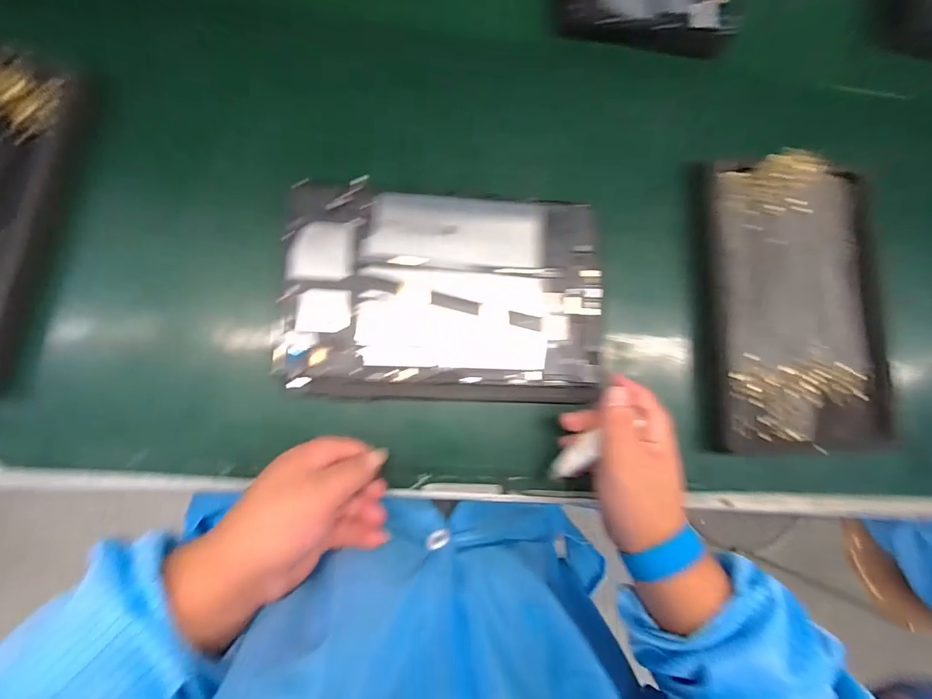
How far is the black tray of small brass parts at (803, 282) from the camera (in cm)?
36.9
